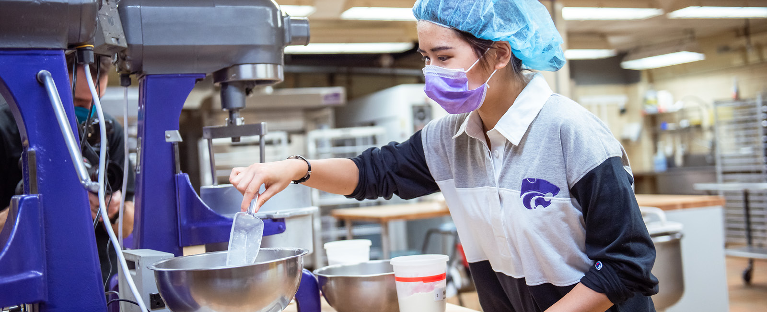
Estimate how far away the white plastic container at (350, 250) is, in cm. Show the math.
Edges: (323, 247), (371, 244)
Actual size ≈ 11.5 cm
Size in pixels = √((371 − 323)² + (247 − 244)²) = 48 px
Focal length ≈ 590 px
Depth = focal length × actual size ÷ size in pixels = 590 × 11.5 ÷ 48 = 141.4 cm
